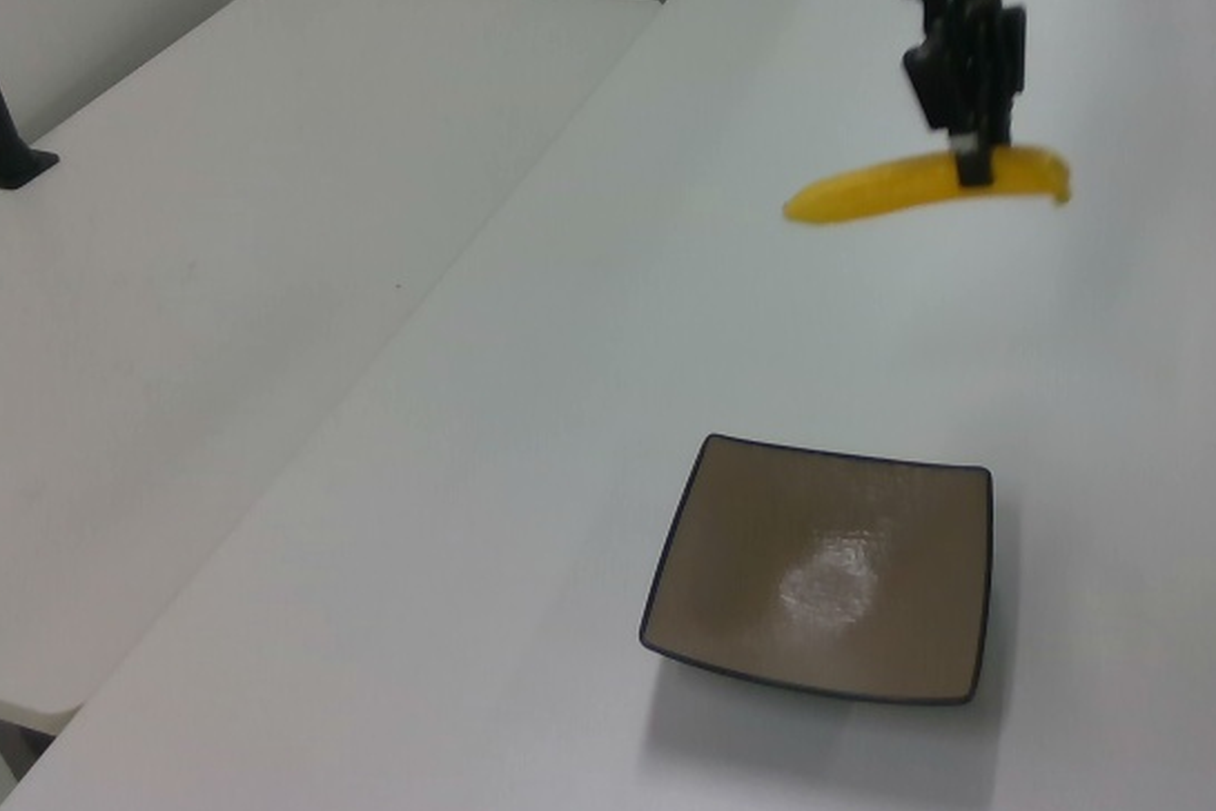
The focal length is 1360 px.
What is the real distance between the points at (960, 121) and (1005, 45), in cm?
7.2
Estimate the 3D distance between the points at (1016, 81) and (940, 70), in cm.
10.5
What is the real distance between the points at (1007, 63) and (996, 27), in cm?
2.7
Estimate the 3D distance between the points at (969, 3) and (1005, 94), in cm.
7.3
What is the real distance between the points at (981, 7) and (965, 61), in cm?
3.9
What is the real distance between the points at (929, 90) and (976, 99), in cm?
3.8
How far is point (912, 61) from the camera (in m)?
0.834
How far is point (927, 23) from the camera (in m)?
0.845
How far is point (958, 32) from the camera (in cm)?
84.2
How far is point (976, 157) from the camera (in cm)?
87.4
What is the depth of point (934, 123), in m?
0.861
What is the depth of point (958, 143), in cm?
87.5
